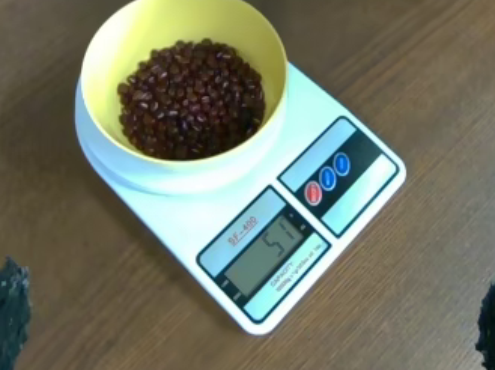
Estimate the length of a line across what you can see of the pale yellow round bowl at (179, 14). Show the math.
Actual size ≈ 12.0 cm
Opposite edges: (81, 79), (286, 79)
Apparent size = 286 - 81 = 205 px
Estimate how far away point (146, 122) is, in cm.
31.0
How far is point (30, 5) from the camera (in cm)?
40.9
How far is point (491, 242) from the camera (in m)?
0.330
